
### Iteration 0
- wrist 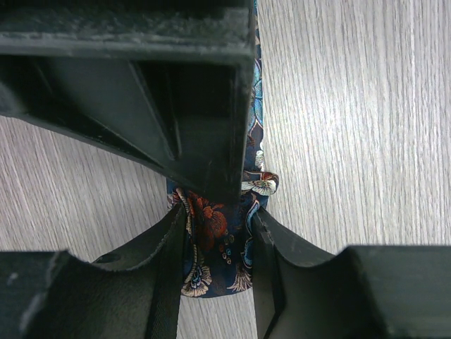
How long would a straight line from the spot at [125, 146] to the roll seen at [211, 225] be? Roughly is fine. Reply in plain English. About 6 centimetres.

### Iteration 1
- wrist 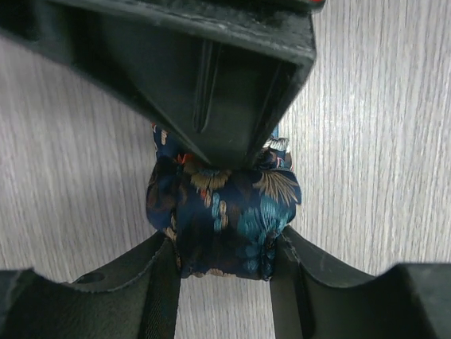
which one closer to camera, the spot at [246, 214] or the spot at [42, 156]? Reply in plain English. The spot at [246, 214], I think.

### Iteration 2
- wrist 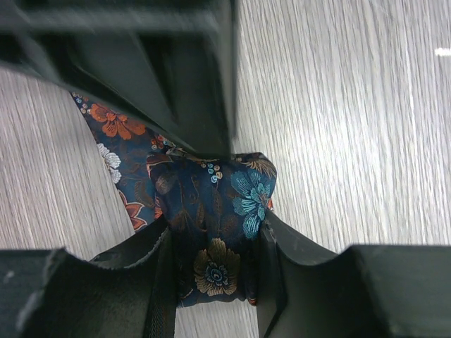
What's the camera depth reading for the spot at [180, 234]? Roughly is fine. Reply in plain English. Depth: 11 centimetres.
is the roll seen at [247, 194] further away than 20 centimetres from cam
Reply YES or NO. NO
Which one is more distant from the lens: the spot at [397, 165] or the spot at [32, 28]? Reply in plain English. The spot at [397, 165], it's more distant.
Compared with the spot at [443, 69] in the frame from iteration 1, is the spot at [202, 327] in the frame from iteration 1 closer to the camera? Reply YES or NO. NO

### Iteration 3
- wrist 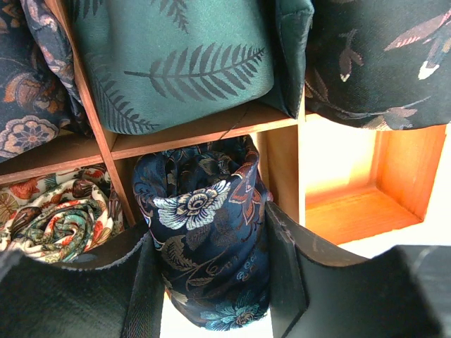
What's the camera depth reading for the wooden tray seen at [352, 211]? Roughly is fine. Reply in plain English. 19 centimetres or so.
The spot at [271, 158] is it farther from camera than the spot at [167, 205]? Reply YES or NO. YES
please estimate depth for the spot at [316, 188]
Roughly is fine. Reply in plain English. It's 20 centimetres away.
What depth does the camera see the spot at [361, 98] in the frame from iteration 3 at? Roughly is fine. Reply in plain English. It's about 10 centimetres away.
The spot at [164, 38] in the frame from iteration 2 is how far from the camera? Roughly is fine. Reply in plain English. 8 centimetres.
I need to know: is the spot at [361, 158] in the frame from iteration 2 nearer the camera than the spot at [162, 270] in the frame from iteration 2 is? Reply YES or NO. NO
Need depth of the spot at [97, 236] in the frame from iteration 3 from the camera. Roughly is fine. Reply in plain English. I'd say 11 centimetres.
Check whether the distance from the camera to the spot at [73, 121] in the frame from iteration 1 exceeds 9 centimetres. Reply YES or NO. YES
